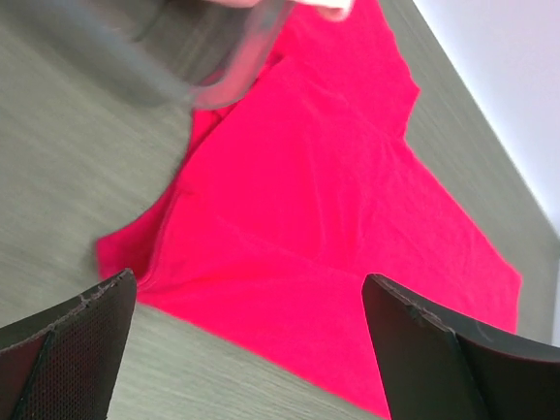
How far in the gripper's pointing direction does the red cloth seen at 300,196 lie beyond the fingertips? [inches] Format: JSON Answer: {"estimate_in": 6.6}
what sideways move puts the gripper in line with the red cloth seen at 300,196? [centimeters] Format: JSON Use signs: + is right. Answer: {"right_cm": 4.1}
